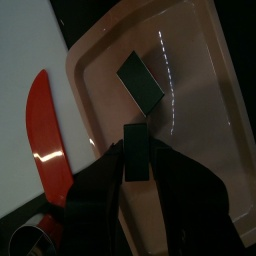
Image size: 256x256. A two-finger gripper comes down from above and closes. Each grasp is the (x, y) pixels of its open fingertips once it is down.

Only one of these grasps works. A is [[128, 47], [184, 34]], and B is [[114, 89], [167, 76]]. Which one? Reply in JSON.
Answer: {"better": "B", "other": "slips"}

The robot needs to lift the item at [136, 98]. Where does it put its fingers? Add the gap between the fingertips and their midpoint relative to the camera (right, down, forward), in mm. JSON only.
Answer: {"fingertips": [[125, 106], [157, 65]], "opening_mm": 43, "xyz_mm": [12, -30, 150]}

